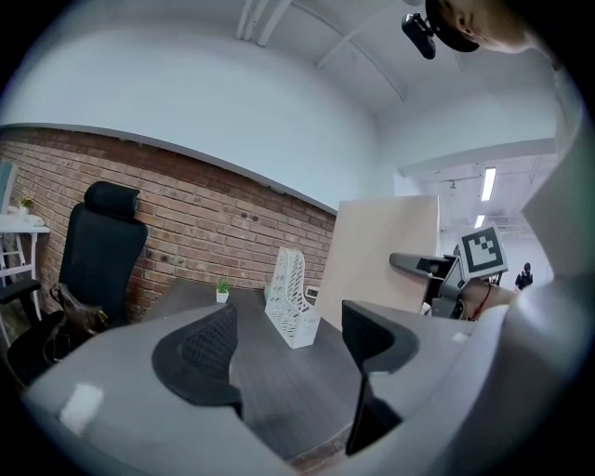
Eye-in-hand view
[request] Given the spot at pixel 333,302 and the spot at pixel 389,231, return the one farther from the camera.
[reply] the spot at pixel 333,302
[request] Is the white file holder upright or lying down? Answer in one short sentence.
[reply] The white file holder is standing upright.
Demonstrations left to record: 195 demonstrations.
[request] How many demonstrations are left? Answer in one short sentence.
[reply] There are 195 demonstrations left to record.
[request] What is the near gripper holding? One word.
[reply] Nothing
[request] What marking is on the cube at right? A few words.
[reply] Black-and-white square marker pattern
